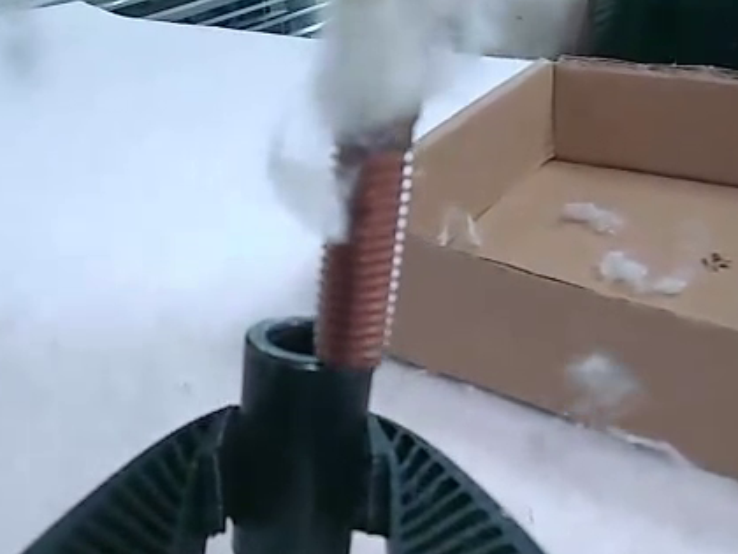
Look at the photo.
Prompt: If you measured from the camera, would the surface at 248,197 or the black sleeve located at 299,456 be closer?
Response: the black sleeve located at 299,456

Prompt: If you measured from the camera, would the surface at 23,523 or the surface at 269,440 be closer?
Response: the surface at 269,440

Prompt: If you measured from the camera, would the surface at 278,287 or the surface at 83,108 be closer?
Response: the surface at 278,287

Prompt: If you measured from the camera, would the surface at 181,264 or the surface at 115,152 be closer?
Response: the surface at 181,264

Prompt: Estimate how far the surface at 23,523 lies from the black sleeve located at 299,456 in the physical scene. In meters, please.
Response: about 0.115 m

Prompt: How much distance lies between the surface at 278,287 and the surface at 115,152, point to point (meters)?
Response: about 0.178 m

